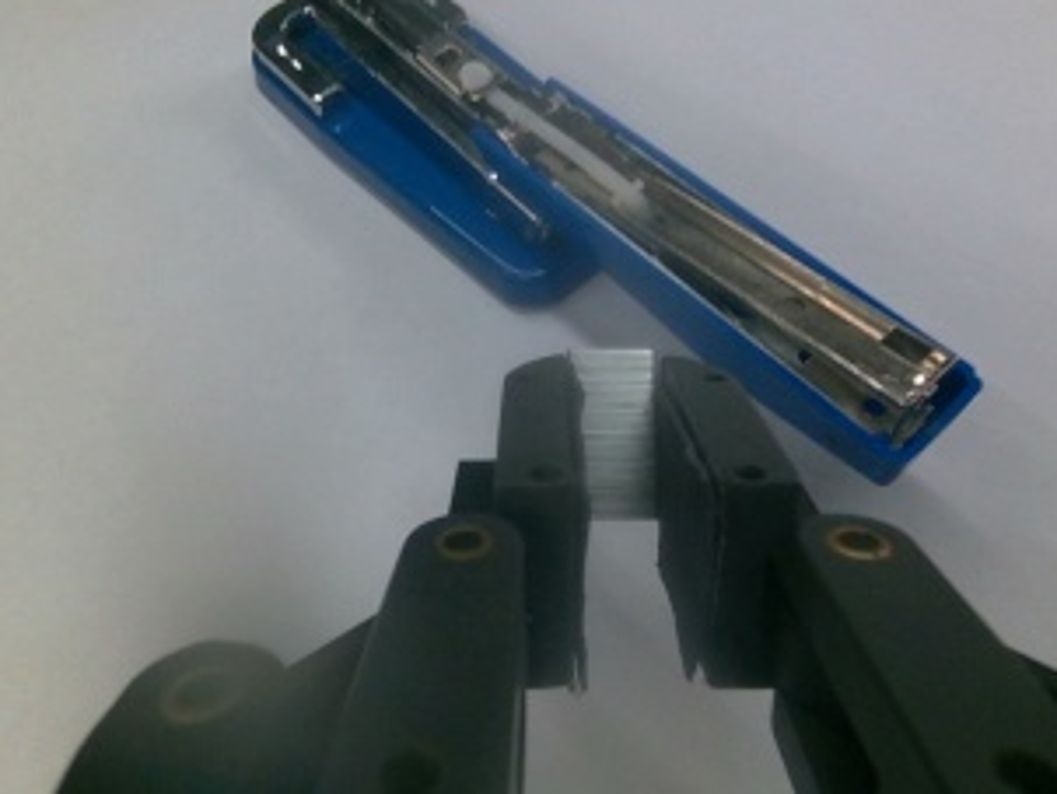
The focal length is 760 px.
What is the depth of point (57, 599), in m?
0.157
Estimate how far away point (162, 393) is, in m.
0.180
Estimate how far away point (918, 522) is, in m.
0.151
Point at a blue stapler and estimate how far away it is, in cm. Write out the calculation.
Location: (544, 194)
Edge pixels: (540, 302), (649, 148)
Apparent span = √((649 − 540)² + (302 − 148)²) = 189 px
Real span ≈ 4.2 cm
Depth = focal length × real span ÷ apparent span = 760 × 4.2 ÷ 189 = 16.9 cm
